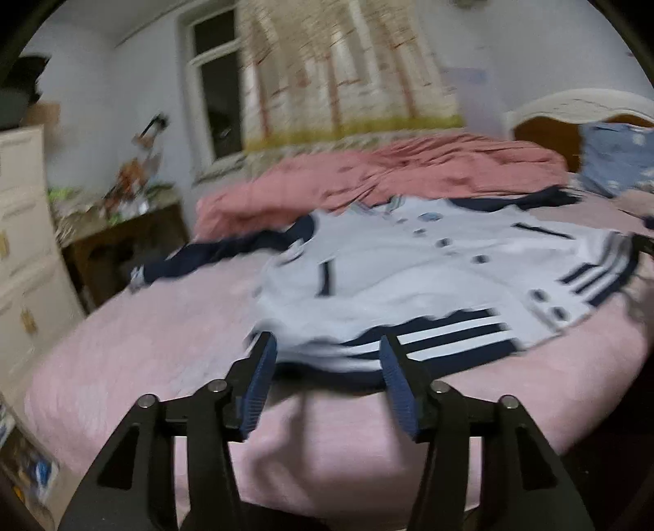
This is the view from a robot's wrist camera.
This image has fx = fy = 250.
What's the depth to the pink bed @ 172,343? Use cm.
I'd say 25.9 centimetres.
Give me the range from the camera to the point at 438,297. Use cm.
24.0 centimetres from the camera.
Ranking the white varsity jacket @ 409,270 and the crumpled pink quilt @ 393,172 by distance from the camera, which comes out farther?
the crumpled pink quilt
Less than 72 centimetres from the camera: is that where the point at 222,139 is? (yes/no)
no
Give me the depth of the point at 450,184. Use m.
0.769 metres.
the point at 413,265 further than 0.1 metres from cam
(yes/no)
yes
